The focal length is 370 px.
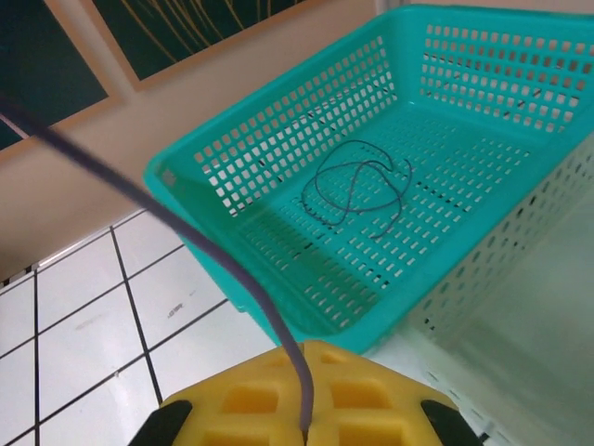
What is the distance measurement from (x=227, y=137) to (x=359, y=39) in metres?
0.183

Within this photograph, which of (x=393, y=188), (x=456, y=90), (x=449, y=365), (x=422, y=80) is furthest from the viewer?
(x=422, y=80)

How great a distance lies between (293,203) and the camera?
0.391m

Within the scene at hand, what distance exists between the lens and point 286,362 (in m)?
0.080

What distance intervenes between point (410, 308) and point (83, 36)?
461 millimetres

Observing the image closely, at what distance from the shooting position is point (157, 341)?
32.4 centimetres

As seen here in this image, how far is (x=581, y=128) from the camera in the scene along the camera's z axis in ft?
0.705

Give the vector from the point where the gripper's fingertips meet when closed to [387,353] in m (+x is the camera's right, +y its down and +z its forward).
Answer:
(0.063, 0.056, 0.169)

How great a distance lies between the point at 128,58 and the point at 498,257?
45.9 cm

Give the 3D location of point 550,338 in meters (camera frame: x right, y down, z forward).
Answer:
(0.166, 0.073, 0.237)

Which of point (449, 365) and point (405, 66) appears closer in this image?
point (449, 365)

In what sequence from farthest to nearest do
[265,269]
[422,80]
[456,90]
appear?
[422,80] > [456,90] > [265,269]

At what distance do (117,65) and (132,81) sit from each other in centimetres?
2.4

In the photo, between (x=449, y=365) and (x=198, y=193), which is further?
(x=198, y=193)

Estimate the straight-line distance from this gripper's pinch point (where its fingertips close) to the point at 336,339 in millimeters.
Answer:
78

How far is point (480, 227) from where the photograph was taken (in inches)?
7.36

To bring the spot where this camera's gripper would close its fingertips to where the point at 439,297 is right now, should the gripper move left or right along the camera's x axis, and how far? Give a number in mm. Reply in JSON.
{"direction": "right", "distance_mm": 80}

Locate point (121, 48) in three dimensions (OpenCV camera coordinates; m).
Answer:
(-0.212, -0.215, 0.438)

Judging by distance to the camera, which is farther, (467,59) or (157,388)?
(467,59)

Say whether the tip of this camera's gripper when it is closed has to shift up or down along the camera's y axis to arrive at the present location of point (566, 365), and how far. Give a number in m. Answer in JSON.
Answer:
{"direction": "down", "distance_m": 0.052}

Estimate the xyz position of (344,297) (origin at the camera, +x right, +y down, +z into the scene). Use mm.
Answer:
(39, 58, 300)

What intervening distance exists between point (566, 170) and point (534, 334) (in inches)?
4.45

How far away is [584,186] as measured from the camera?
29.1 centimetres

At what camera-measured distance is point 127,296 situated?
371 millimetres

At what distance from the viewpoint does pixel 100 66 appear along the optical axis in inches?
17.21

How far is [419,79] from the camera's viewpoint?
1.417ft

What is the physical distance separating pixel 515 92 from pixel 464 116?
0.190 feet
